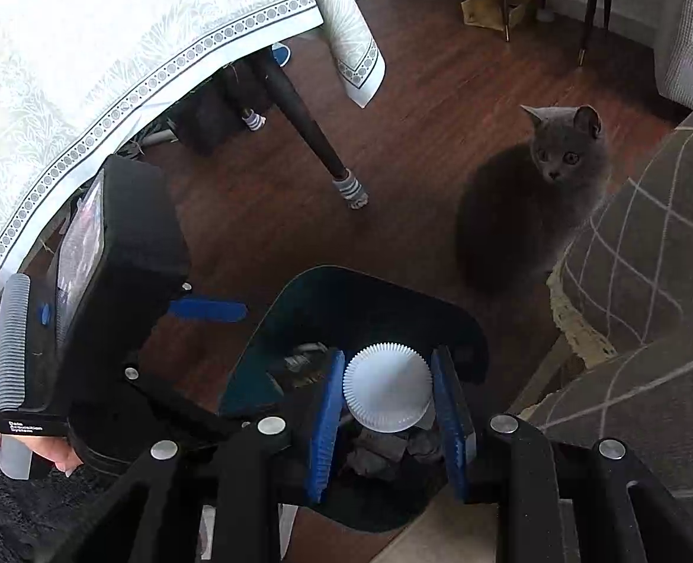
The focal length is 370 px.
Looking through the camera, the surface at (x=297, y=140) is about 0.975 m away.
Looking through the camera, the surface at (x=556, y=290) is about 0.263 m away.
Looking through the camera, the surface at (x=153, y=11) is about 0.272 m away.
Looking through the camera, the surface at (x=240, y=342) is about 0.706 m away.
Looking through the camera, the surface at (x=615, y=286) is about 0.162 m away.
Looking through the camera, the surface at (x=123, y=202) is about 0.100 m away.
